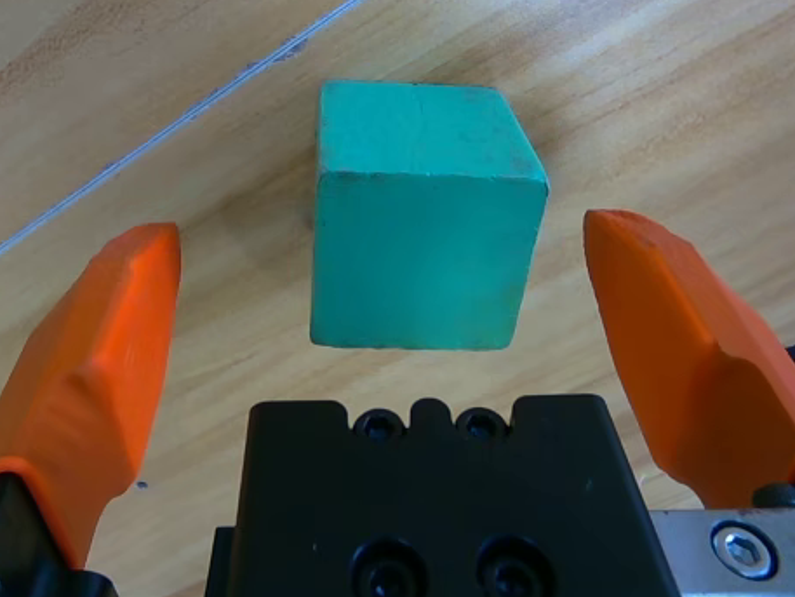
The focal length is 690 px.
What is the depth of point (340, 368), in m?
0.195
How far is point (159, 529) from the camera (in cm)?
23.4
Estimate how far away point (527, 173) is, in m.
0.118
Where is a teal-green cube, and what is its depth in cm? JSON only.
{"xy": [434, 181], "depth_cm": 11.7}
